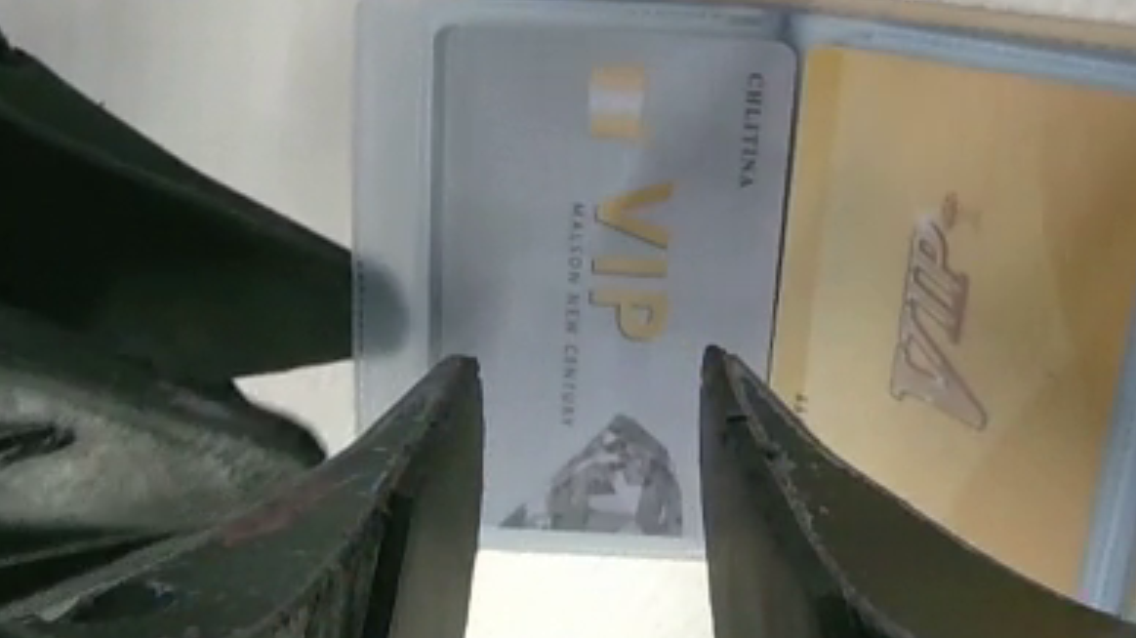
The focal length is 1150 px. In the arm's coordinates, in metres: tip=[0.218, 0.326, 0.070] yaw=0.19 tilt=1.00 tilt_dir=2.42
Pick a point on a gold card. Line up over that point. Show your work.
Gold card: pixel (973, 288)
Where the gripper would land: (813, 316)
Gap right in the picture ≈ 0.026 m
Gap up in the picture ≈ 0.008 m
Picture right, in the arm's axes = (cos(yaw), sin(yaw)) = (cos(0.19), sin(0.19)) = (0.982, 0.189)
Picture up, in the arm's axes = (-sin(yaw), cos(yaw)) = (-0.189, 0.982)
Move = gap right × picture right + gap up × picture up = 0.026 × (0.982, 0.189) + 0.008 × (-0.189, 0.982) = (0.024, 0.013) m
Target = tip + move = (0.218, 0.326) + (0.024, 0.013) = (0.242, 0.339) m
Distance to move = √(0.024² + 0.013²) = 0.027 m
Lined up to begin with (within 0.02 m)? 0.027 ≥ 0.02, so no
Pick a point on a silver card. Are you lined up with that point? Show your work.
Silver card: pixel (598, 273)
Where the gripper would land: (813, 316)
Gap right in the picture ≈ -0.027 m
Gap up in the picture ≈ 0.006 m
Picture right, in the arm's axes = (cos(yaw), sin(yaw)) = (cos(0.19), sin(0.19)) = (0.982, 0.189)
Picture up, in the arm's axes = (-sin(yaw), cos(yaw)) = (-0.189, 0.982)
Move = gap right × picture right + gap up × picture up = -0.027 × (0.982, 0.189) + 0.006 × (-0.189, 0.982) = (-0.028, 0.001) m
Target = tip + move = (0.218, 0.326) + (-0.028, 0.001) = (0.190, 0.327) m
Distance to move = √((-0.028)² + 0.001²) = 0.028 m
Lined up (within 0.02 m)? 0.028 ≥ 0.02, so no
